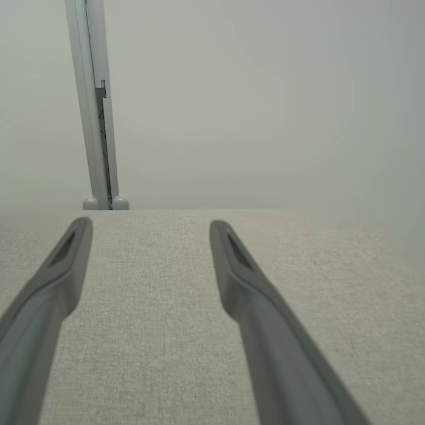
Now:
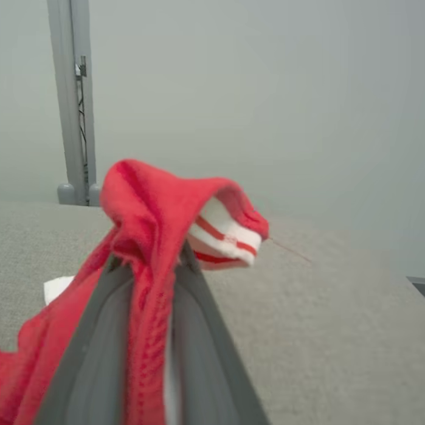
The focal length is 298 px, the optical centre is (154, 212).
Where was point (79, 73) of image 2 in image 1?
[100, 95]
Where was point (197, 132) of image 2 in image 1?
[210, 140]
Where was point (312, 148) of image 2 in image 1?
[319, 145]
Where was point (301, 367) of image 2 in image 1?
[336, 316]
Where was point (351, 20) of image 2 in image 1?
[342, 26]
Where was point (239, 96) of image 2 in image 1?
[246, 103]
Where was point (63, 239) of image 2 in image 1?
[107, 234]
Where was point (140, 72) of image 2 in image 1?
[154, 90]
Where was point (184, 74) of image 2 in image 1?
[194, 88]
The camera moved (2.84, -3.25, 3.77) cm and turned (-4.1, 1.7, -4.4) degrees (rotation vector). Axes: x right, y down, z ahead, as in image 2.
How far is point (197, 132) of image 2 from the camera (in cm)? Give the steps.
Match in image 1: (210, 140)
Lens distortion: small
With the camera's turn undone = (210, 140) rotated by (4.1, -1.7, 4.4) degrees = (208, 122)
Parallax in x = 208 - 197 = 11 px
Pixels from centre = 208 - 154 = 54 px
Depth = (focal length · move right - pixels from centre · move ahead) / parallax = (298 · 2.84 - 54 · 3.77) / 11 = (846.32 - 203.58) / 11 = 642.74 / 11 = 58.4 cm
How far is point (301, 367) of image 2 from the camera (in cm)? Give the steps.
Match in image 1: (336, 316)
Lens distortion: small
With the camera's turn undone = (336, 316) rotated by (4.1, -1.7, 4.4) degrees = (313, 304)
Parallax in y = 304 - 367 = -63 px
Pixels from centre = 304 - 212 = 92 px
Depth = (focal length · move down - pixels from centre · move ahead) / parallax = (298 · (-3.25) - 92 · 3.77) / (-63) = (-968.5 - 346.84) / (-63) = -1315.34 / (-63) = 20.9 cm
